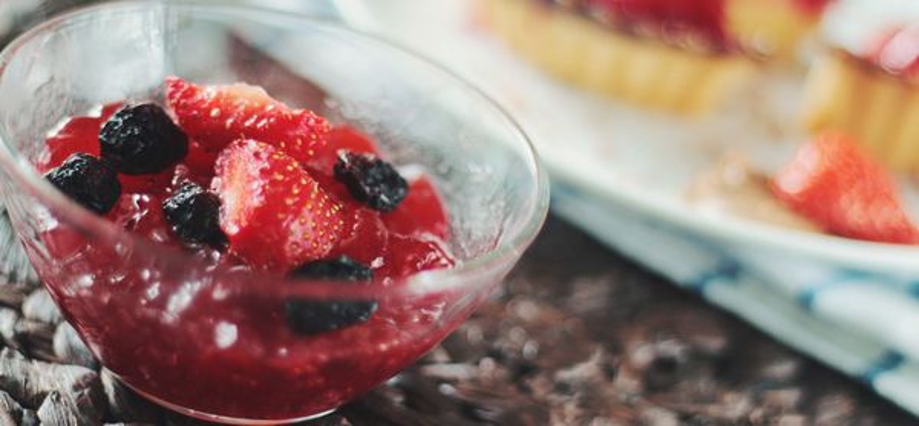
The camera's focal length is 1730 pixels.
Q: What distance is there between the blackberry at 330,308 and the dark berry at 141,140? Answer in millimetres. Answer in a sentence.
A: That's roughly 55 mm.
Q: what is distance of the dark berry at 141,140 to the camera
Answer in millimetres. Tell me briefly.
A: 326 mm.
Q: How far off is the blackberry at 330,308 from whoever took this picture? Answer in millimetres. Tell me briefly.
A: Close to 300 mm.
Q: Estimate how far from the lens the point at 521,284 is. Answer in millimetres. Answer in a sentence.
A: It's 431 mm away.
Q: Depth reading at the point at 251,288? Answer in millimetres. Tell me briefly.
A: 295 mm or so.
